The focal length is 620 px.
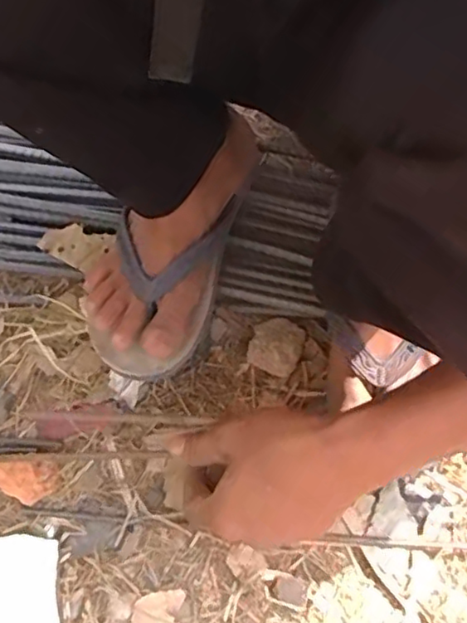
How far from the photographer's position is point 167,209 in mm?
473

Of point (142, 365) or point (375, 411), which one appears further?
point (142, 365)

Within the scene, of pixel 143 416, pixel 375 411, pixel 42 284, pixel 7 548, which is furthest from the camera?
pixel 42 284

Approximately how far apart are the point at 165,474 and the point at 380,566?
0.557ft

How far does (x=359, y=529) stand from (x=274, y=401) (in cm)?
11.5

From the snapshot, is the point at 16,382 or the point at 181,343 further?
the point at 16,382

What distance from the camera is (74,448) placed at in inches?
20.00

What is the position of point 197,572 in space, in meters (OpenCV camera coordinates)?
(-0.027, 0.191, 0.461)

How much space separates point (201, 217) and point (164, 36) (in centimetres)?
19.1

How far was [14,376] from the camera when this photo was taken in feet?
1.775

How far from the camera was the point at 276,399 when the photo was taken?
20.42 inches

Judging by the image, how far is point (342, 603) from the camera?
1.466 feet

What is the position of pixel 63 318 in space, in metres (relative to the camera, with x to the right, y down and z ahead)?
(-0.151, 0.006, 0.547)

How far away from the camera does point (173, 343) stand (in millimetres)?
470

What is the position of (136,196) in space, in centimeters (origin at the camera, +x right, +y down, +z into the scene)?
(-7.0, -8.4, 44.6)

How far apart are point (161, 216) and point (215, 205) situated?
0.052 meters

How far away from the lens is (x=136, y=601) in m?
0.450

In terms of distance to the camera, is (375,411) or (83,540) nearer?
(375,411)

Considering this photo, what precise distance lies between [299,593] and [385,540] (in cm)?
7.3

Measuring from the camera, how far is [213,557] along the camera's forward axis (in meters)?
0.466

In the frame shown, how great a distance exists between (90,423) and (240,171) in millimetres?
245

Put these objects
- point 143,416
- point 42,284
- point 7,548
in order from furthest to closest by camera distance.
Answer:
point 42,284
point 143,416
point 7,548

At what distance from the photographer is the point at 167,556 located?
46.7 centimetres
